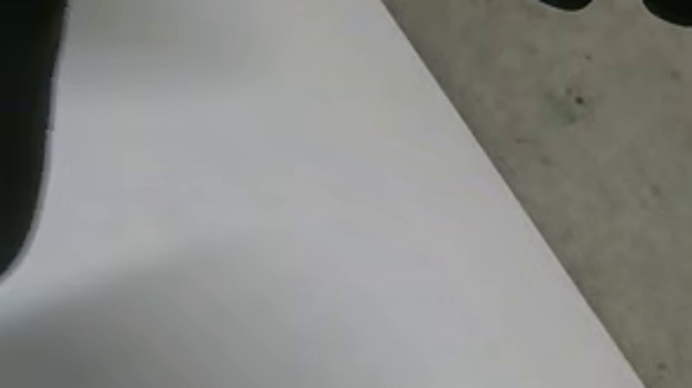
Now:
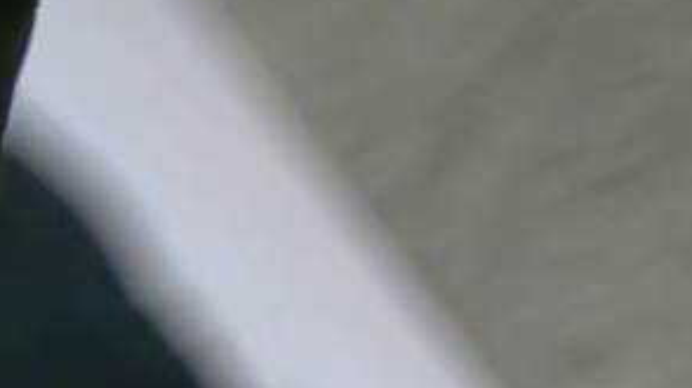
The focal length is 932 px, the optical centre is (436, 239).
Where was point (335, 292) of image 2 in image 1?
[351, 18]
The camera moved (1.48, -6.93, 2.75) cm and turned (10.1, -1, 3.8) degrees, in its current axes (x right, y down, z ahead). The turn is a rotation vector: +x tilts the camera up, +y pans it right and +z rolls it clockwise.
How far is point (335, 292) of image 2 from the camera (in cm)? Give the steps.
Match in image 1: (351, 18)
Lens distortion: small
Without the rotation = (351, 18) rotated by (-10.1, 1, -3.8) degrees = (361, 192)
Disparity in y = 192 - 292 = -100 px
Pixels from centre = 192 - 239 = -47 px
Depth = (focal length · move down - pixels from centre · move ahead) / disparity = (932 · (-6.93) - (-47) · 2.75) / (-100) = (-6458.76 - (-129.25)) / (-100) = -6329.51 / (-100) = 63.3 cm
